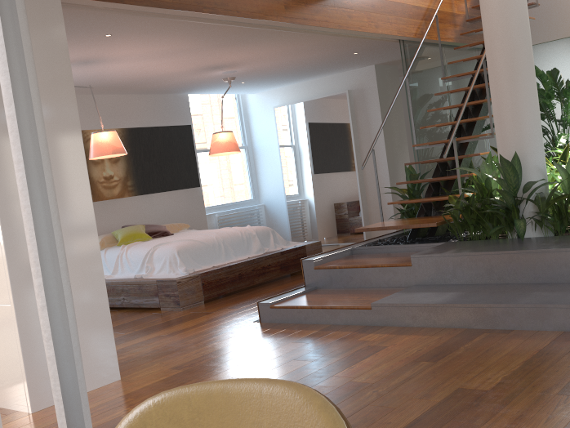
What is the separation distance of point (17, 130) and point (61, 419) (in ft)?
2.86

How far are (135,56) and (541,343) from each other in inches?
178

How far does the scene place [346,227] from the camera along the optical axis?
10064 mm

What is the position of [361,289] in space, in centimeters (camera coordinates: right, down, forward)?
(58, 57, 549)

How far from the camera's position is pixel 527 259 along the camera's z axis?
15.4 feet

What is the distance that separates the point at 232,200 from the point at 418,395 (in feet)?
25.2

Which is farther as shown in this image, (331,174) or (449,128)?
(331,174)

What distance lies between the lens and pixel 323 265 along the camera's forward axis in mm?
5825

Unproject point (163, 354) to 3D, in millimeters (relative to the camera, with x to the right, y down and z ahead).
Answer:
(-808, 939, 4800)

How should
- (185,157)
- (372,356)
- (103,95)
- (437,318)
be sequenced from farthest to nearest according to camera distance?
(185,157), (103,95), (437,318), (372,356)

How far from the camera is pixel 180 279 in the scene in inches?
254

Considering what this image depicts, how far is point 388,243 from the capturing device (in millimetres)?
6302

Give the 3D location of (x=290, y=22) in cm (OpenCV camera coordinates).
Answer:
(4, -154, 585)

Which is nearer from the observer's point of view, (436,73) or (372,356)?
(372,356)

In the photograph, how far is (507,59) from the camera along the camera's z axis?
5.27 metres

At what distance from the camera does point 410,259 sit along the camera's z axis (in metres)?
5.46

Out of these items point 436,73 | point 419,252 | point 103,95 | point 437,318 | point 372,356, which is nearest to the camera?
point 372,356

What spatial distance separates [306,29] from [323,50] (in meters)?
1.59

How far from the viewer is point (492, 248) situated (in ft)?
16.4

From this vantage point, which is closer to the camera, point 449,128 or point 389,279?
point 389,279

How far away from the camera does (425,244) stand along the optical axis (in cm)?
579

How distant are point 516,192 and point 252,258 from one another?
2908mm

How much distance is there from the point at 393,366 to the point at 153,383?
4.49 feet
